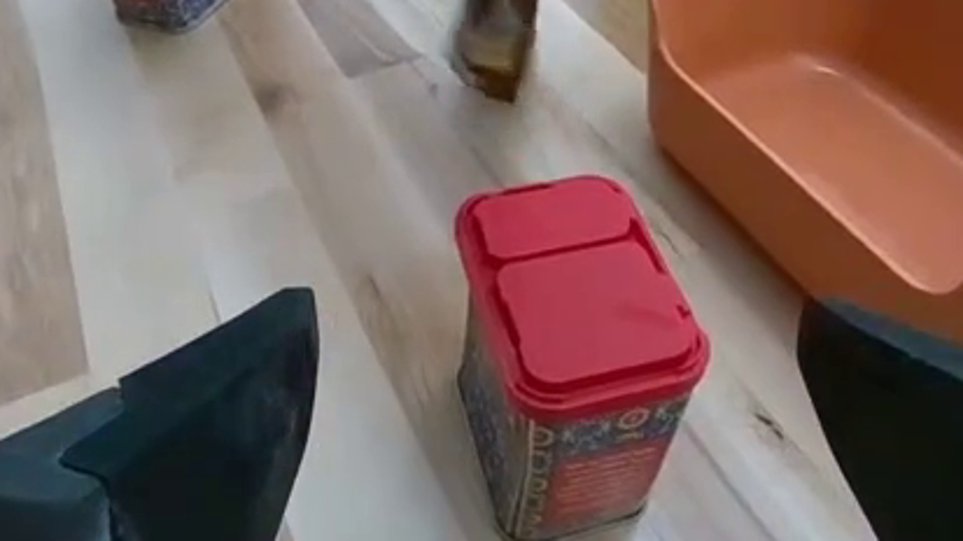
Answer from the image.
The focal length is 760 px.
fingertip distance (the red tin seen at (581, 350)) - 5.0 cm
